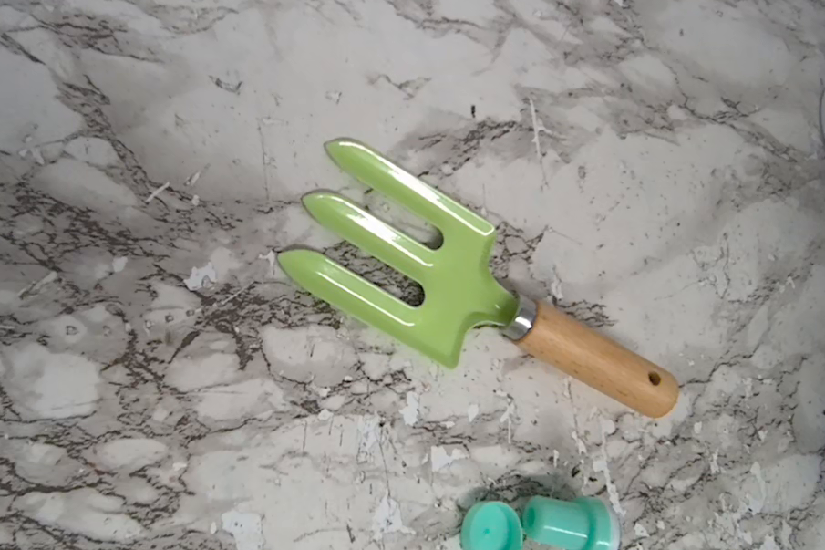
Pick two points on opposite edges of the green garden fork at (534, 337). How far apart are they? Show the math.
Physical size: about 19.0 cm
Edge pixels: (303, 199), (664, 415)
Apparent size = sqrt((664 - 303)^2 + (415 - 199)^2) = 421 px
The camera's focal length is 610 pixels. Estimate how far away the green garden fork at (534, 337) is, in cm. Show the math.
Distance = focal length * physical size / apparent size = 610 * 19.0 / 421 = 27.5 cm
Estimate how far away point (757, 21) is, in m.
0.414
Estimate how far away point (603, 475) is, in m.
0.293
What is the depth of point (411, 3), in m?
0.302
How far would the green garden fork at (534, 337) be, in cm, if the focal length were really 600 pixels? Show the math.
Distance = focal length * physical size / apparent size = 600 * 19.0 / 421 = 27.1 cm
